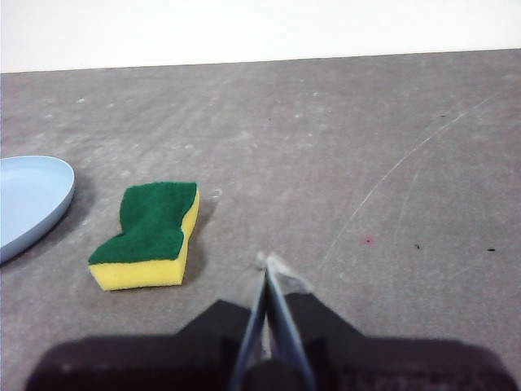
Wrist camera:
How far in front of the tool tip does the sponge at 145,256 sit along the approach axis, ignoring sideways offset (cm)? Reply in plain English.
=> 11.5 cm from the fingertips.
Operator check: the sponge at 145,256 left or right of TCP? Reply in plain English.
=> Should be left.
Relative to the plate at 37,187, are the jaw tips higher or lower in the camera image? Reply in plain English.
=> In the camera image, the jaw tips appear lower than the plate at 37,187.
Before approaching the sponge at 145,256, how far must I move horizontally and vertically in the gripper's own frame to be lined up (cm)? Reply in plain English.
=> It's 8.7 cm to the left and 6.5 cm down in the gripper's frame.
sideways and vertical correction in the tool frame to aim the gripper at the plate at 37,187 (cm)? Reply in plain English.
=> The sideways and vertical offset from the gripper's axis to the plate at 37,187 is 25.6 cm to the left and 6.9 cm down.
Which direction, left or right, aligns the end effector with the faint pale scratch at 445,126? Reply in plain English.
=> I'm going with right.
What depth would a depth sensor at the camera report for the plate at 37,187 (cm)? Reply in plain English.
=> Depth: 41.2 cm.
